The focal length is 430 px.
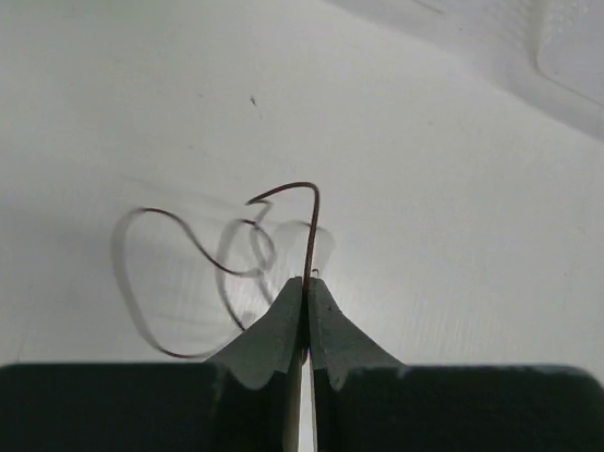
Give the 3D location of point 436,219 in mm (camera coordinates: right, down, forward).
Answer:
(99, -4, 319)

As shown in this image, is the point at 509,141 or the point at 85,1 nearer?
the point at 85,1

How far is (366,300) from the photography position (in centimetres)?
29.5

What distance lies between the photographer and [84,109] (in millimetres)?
247

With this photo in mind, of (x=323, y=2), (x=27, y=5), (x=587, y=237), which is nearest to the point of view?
(x=27, y=5)

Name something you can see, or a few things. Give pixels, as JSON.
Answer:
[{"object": "thin brown cable", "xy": [315, 208]}]

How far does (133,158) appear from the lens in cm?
25.3

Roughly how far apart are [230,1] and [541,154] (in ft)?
0.895

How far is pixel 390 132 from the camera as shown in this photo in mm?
312

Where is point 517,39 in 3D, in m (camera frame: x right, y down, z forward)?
(0.179, -0.156, 0.358)

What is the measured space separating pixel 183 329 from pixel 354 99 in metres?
0.193

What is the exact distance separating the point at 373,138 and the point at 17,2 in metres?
0.227

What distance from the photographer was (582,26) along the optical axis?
29.7 cm

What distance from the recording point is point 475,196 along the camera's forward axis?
332 mm

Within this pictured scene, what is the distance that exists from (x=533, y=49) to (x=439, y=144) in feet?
0.435

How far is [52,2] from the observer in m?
0.247

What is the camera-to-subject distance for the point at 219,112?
0.893 ft
